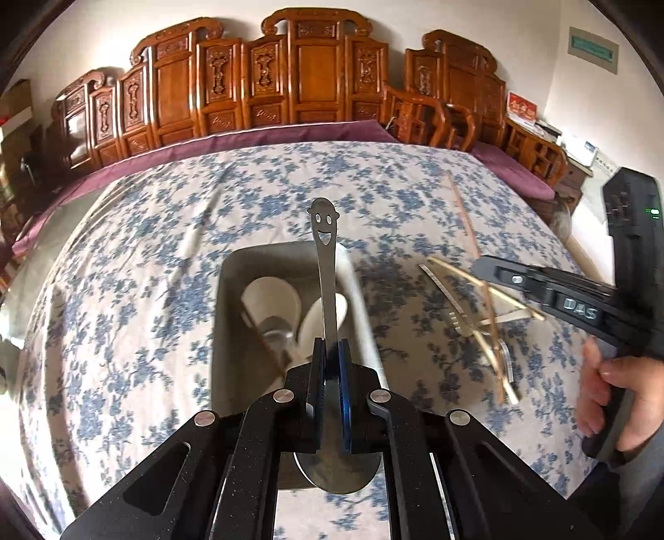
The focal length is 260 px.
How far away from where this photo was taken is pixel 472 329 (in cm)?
25.2

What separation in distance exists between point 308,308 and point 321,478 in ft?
0.589

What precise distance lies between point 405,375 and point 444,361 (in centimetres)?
4.5

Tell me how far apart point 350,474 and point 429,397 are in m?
0.145

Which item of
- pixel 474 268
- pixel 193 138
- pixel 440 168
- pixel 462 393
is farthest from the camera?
pixel 193 138

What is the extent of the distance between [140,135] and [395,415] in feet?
4.913

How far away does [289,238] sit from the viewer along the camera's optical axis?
330 millimetres

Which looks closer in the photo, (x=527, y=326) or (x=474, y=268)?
(x=474, y=268)

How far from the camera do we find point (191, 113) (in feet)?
2.901

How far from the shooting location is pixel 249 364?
0.709 feet

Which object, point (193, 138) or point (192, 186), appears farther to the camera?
point (193, 138)

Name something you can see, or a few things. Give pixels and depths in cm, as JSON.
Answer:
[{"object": "blue-flowered bedspread", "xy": [137, 258], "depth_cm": 29.7}]

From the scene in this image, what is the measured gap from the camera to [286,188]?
41.1 cm

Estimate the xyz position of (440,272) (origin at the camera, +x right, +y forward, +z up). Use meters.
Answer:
(0.139, 0.306, 0.013)

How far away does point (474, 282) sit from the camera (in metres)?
0.298

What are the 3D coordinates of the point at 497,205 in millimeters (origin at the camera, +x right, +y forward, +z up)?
(351, 440, 163)

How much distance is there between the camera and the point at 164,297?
10.08 inches

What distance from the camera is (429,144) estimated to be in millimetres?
757
